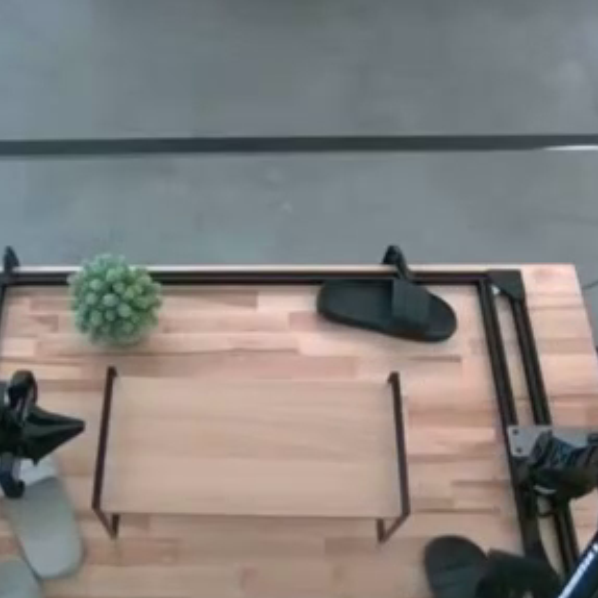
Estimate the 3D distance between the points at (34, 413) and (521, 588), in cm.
65.2
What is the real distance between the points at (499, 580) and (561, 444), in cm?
21.1
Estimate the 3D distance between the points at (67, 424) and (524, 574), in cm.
60.6
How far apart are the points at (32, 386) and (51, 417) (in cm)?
8.5
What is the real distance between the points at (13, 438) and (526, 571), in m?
0.658
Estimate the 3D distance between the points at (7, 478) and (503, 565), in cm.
61.4
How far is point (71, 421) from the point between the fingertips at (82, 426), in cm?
1.5
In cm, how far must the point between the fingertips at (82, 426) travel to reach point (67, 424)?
1.9
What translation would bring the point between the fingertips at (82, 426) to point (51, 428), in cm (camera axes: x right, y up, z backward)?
-3.7, -0.1, 1.7
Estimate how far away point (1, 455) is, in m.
0.811
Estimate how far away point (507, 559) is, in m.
0.817
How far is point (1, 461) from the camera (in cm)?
80.3
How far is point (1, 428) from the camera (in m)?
0.847
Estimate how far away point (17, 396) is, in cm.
91.0
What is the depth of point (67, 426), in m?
0.872
